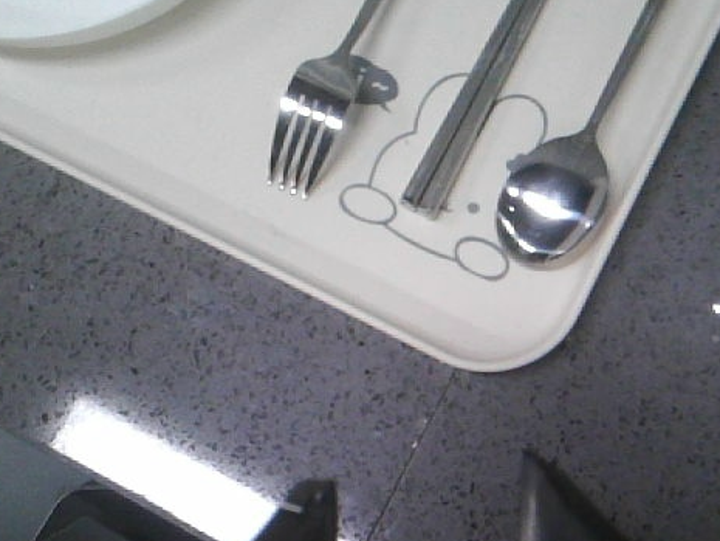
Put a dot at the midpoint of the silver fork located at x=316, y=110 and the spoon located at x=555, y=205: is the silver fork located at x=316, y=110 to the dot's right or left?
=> Left.
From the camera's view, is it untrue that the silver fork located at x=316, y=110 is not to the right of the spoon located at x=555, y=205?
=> No.
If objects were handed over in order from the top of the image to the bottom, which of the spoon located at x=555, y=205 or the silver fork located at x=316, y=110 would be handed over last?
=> The spoon.
